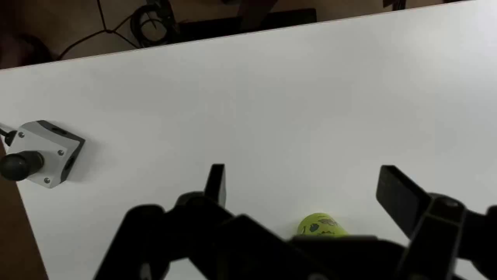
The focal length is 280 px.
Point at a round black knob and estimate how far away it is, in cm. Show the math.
Position in the image: (21, 164)
Endpoints: (19, 152), (24, 179)
Span in the image = sqrt((24 - 19)^2 + (179 - 152)^2) = 27 px
True span: about 3.8 cm
Depth = focal length * true span / span in the image = 280 * 3.8 / 27 = 39.4 cm
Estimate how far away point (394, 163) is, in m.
0.56
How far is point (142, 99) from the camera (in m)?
0.48
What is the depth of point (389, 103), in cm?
53.7
